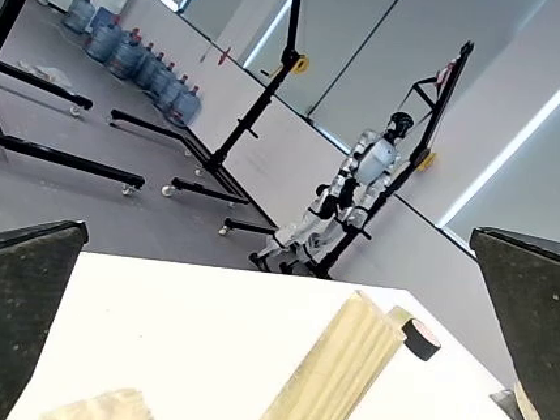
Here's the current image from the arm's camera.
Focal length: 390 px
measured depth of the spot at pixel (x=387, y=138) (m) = 2.14
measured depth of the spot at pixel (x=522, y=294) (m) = 0.08
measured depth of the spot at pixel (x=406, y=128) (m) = 2.11
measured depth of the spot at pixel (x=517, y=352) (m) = 0.08
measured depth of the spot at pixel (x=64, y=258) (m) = 0.09
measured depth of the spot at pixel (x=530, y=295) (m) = 0.07
